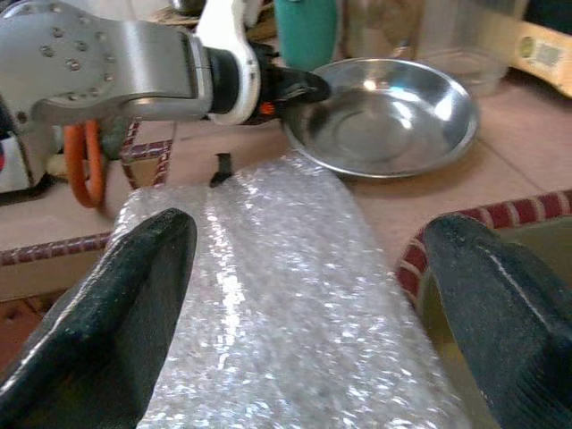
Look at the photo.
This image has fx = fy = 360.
> How far back from the lens is pixel (332, 413)? A rough figure will do.
14 cm
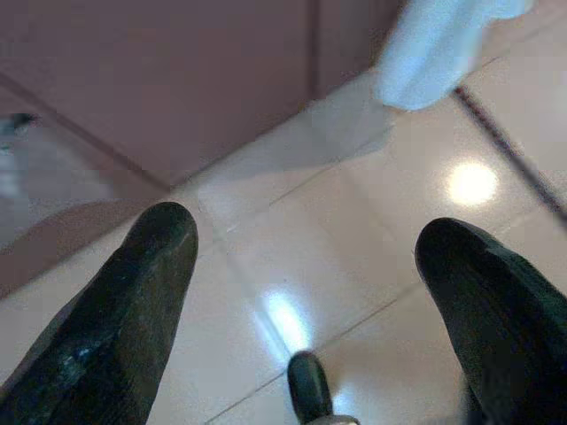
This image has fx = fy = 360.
> How far back from the lens is pixel (260, 250)? A rough figure will do.
74 cm
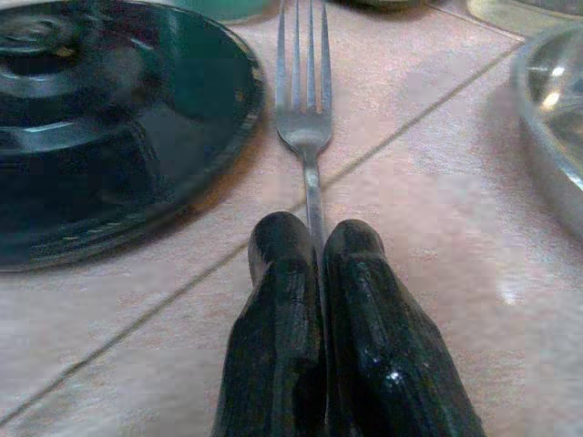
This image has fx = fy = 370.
> How far back from the lens is pixel (23, 406)? A rough figure will do.
9 cm
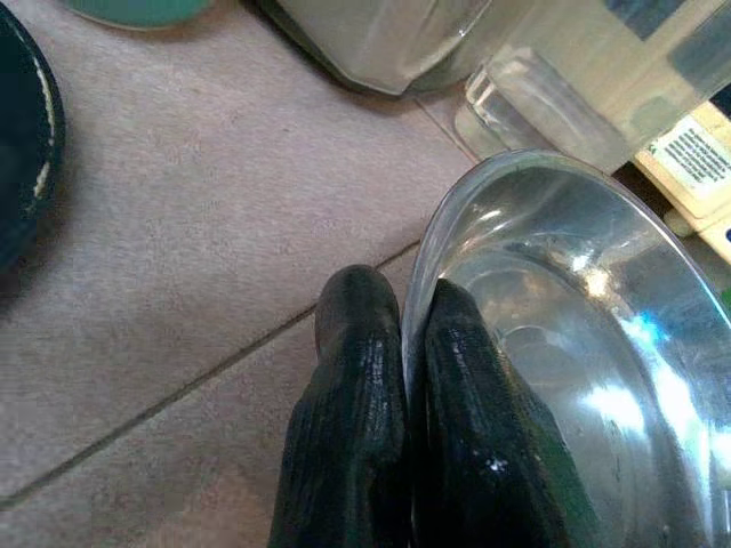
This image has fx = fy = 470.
> How far back from the lens is pixel (227, 377)? A rough figure will do.
11 cm
